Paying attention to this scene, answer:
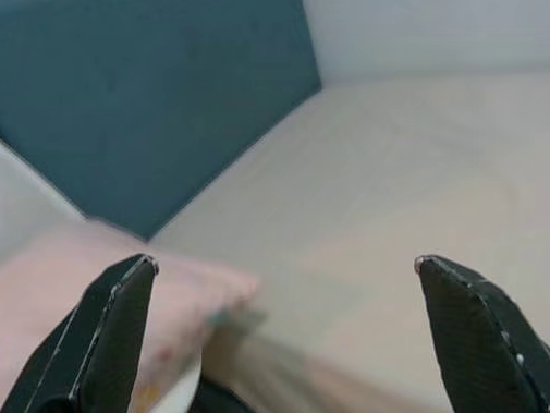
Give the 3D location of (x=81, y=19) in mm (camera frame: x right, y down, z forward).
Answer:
(-351, -339, 791)

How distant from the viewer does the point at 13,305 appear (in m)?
0.513

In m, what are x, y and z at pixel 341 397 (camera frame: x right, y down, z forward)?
(0.079, 0.229, 0.531)

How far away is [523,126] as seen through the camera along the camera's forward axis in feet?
2.790

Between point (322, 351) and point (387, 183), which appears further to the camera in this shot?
point (387, 183)

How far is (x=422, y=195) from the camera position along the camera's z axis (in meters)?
0.781

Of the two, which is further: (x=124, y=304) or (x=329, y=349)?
(x=329, y=349)

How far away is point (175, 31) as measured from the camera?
90.4 centimetres

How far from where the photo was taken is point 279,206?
0.865 m

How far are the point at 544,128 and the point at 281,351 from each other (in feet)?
2.105

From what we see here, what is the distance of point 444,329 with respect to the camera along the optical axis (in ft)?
0.325

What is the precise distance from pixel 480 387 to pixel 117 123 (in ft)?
2.803

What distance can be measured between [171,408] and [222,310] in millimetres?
143

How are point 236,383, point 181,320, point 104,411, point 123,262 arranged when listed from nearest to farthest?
point 104,411
point 123,262
point 181,320
point 236,383

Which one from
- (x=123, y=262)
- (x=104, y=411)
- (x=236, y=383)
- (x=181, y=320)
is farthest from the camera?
(x=236, y=383)

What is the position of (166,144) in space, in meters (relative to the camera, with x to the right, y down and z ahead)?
(-0.228, -0.129, 0.920)

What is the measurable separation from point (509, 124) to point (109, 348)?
3.090 ft

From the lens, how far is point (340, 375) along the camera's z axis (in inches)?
20.83

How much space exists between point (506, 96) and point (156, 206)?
773 mm

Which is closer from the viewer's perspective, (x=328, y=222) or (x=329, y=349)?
(x=329, y=349)

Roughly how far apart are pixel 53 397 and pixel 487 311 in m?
0.075

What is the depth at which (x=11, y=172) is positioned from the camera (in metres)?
0.726

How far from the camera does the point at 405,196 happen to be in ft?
2.587
